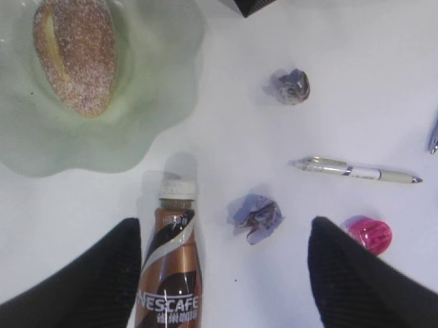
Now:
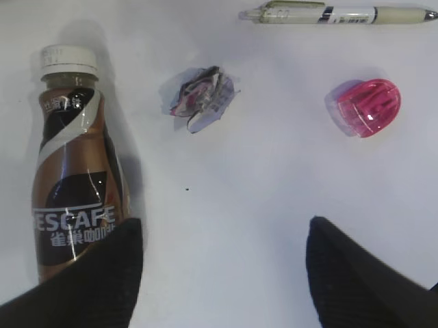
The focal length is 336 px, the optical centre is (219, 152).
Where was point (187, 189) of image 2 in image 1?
[235, 280]
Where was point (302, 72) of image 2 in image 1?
[326, 205]
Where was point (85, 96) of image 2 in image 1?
[187, 215]
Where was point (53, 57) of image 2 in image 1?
[173, 189]
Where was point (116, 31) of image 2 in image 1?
[204, 163]
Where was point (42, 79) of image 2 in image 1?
[161, 200]
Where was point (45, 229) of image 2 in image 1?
[154, 309]
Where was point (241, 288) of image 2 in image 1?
out of view
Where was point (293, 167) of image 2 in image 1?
hidden
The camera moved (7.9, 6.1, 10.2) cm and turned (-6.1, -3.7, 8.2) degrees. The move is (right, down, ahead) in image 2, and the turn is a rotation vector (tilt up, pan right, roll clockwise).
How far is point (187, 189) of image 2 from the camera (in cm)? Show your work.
In image 1: (235, 280)
Lens distortion: small
Corrected for the turn = (235, 280) rotated by (6.1, 3.7, -8.2) degrees = (271, 236)
Parallax in x = 271 - 187 = 84 px
Pixels from centre = 271 - 219 = 52 px
Depth = (focal length * move right - pixels from centre * move ahead) / parallax = (336 * 7.9 - 52 * 10.2) / 84 = (2654.4 - 530.4) / 84 = 2124 / 84 = 25.3 cm
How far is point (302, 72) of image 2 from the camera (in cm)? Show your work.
In image 1: (326, 205)
Lens distortion: small
Corrected for the turn = (326, 205) rotated by (6.1, 3.7, -8.2) degrees = (353, 152)
Parallax in y = 152 - 72 = 80 px
Pixels from centre = 152 - 152 = 0 px
Depth = (focal length * move down - pixels from centre * move ahead) / parallax = (336 * 6.1 - 0 * 10.2) / 80 = (2049.6 - 0) / 80 = 2049.6 / 80 = 25.6 cm
